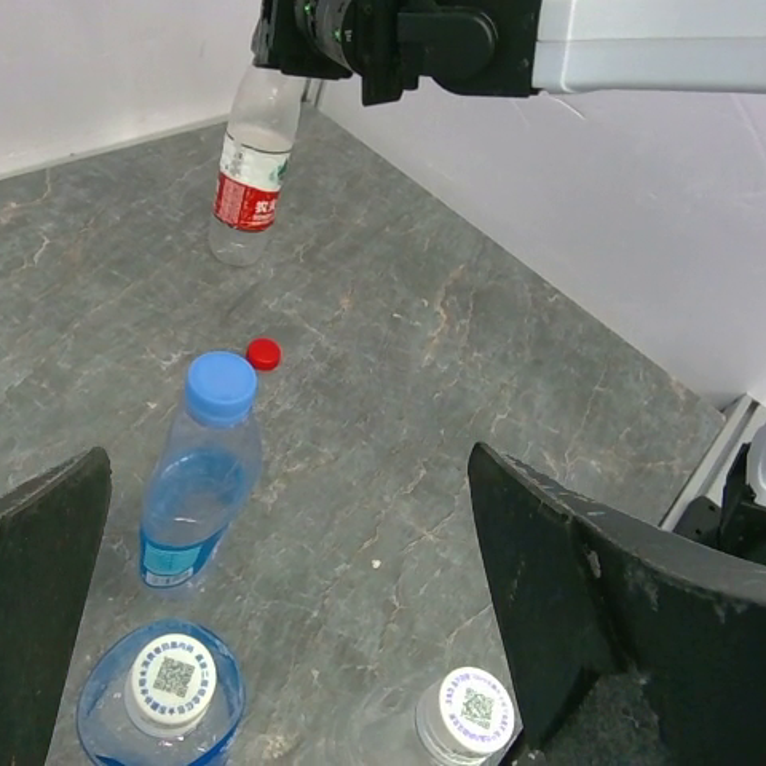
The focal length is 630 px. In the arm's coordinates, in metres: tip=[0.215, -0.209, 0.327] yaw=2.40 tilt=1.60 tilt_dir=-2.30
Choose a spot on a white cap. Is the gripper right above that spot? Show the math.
White cap: pixel (171, 677)
Where the gripper would land: (216, 653)
Error right in the image ≈ -0.019 m
Error up in the image ≈ -0.020 m
Image right, in the arm's axes = (cos(yaw), sin(yaw)) = (cos(2.40), sin(2.40)) = (-0.737, 0.675)
Image up, in the arm's axes = (-sin(yaw), cos(yaw)) = (-0.675, -0.737)
Move = error right × image right + error up × image up = -0.019 × (-0.737, 0.675) + (-0.020) × (-0.675, -0.737) = (0.028, 0.002) m
Target = tip + move = (0.215, -0.209) + (0.028, 0.002) = (0.243, -0.207) m
Length of the move = √(0.028² + 0.002²) = 0.028 m
Lined up (within 0.02 m)? 0.028 ≥ 0.02, so no
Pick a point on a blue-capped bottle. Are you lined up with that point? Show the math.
Blue-capped bottle: pixel (208, 471)
Where the gripper would land: (216, 653)
Error right in the image ≈ -0.012 m
Error up in the image ≈ 0.087 m
Image right, in the arm's axes = (cos(yaw), sin(yaw)) = (cos(2.40), sin(2.40)) = (-0.737, 0.675)
Image up, in the arm's axes = (-sin(yaw), cos(yaw)) = (-0.675, -0.737)
Move = error right × image right + error up × image up = -0.012 × (-0.737, 0.675) + 0.087 × (-0.675, -0.737) = (-0.050, -0.072) m
Target = tip + move = (0.215, -0.209) + (-0.050, -0.072) = (0.165, -0.281) m
Length of the move = √((-0.050)² + (-0.072)²) = 0.088 m
Lined up (within 0.02 m)? 0.088 ≥ 0.02, so no
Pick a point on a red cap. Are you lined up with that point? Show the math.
Red cap: pixel (264, 351)
Where the gripper would land: (216, 653)
Error right in the image ≈ 0.036 m
Error up in the image ≈ 0.325 m
Image right, in the arm's axes = (cos(yaw), sin(yaw)) = (cos(2.40), sin(2.40)) = (-0.737, 0.675)
Image up, in the arm's axes = (-sin(yaw), cos(yaw)) = (-0.675, -0.737)
Move = error right × image right + error up × image up = 0.036 × (-0.737, 0.675) + 0.325 × (-0.675, -0.737) = (-0.246, -0.215) m
Target = tip + move = (0.215, -0.209) + (-0.246, -0.215) = (-0.031, -0.424) m
Length of the move = √((-0.246)² + (-0.215)²) = 0.327 m
Lined up (within 0.02 m)? 0.327 ≥ 0.02, so no
